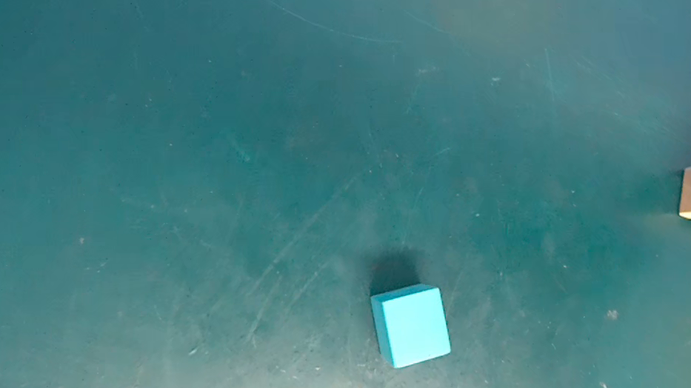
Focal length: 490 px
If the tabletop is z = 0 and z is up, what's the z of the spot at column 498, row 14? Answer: 0.0 cm.
